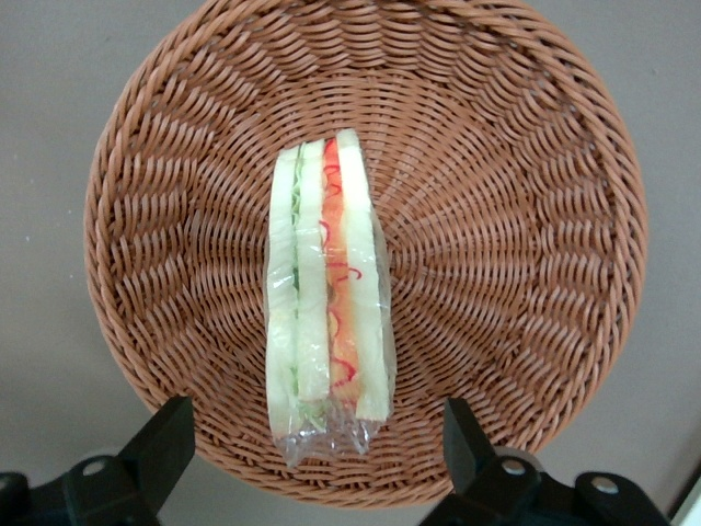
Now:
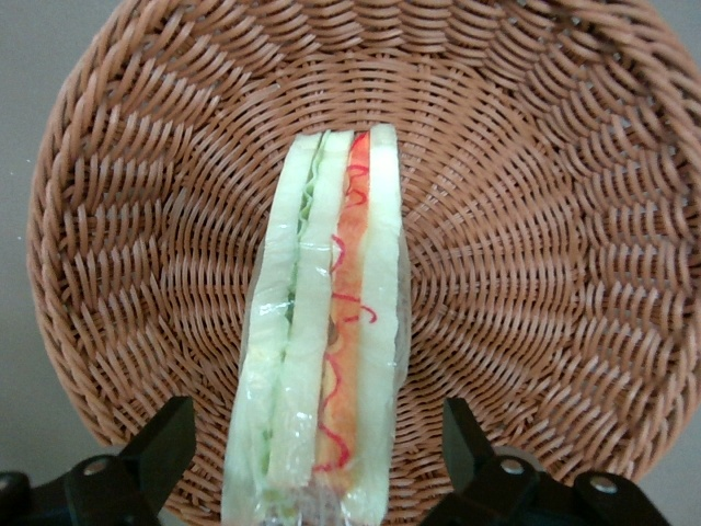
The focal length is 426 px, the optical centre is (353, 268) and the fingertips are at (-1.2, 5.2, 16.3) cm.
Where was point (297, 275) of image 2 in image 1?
[297, 255]
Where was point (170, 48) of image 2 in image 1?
[171, 102]
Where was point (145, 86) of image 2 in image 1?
[156, 134]
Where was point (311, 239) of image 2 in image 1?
[303, 226]
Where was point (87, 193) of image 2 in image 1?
[124, 226]
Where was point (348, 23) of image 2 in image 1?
[305, 56]
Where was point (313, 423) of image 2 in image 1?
[325, 352]
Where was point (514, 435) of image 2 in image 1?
[505, 367]
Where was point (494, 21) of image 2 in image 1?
[416, 34]
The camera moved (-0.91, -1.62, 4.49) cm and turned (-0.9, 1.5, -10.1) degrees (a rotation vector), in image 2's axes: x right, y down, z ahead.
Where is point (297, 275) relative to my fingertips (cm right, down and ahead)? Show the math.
Same point in image 1: (297, 255)
Lens distortion: small
Without the rotation = (297, 255) rotated by (0.9, -1.5, 10.1) degrees = (289, 238)
Parallax in y = 238 - 275 = -37 px
Pixels from centre = 238 - 268 = -30 px
Depth = (focal length * move down - pixels from centre * move ahead) / parallax = (426 * (-1.62) - (-30) * 4.49) / (-37) = (-690.12 - (-134.7)) / (-37) = -555.42 / (-37) = 15.0 cm
Right of the camera = (x - centre x) * depth / focal length = (297 - 353) * 15.0 / 426 = -2.0 cm
Down from the camera = (y - centre y) * depth / focal length = (275 - 268) * 15.0 / 426 = 0.2 cm
Offset = (right, down, depth) - fingertips = (-2.0, 0.2, 15.0) - (-1.2, 5.2, 16.3) = (-0.8, -5.0, -1.3) cm
Between the fingers? no
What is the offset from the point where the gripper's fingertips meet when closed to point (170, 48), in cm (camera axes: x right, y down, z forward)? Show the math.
Same point in image 1: (171, 102)
Lens distortion: small
Without the rotation = (171, 102) rotated by (0.9, -1.5, 10.1) degrees = (190, 61)
Parallax in x = 190 - 170 = 20 px
Pixels from centre = 190 - 353 = -163 px
Depth = (focal length * move right - pixels from centre * move ahead) / parallax = (426 * (-0.91) - (-163) * 4.49) / 20 = (-387.66 - (-731.87)) / 20 = 344.21 / 20 = 17.2 cm
Right of the camera ~ -7.5 cm
Down from the camera ~ -9.0 cm
Offset = (right, down, depth) - fingertips = (-7.5, -9.0, 17.2) - (-1.2, 5.2, 16.3) = (-6.3, -14.2, 0.9) cm
Between the fingers? no
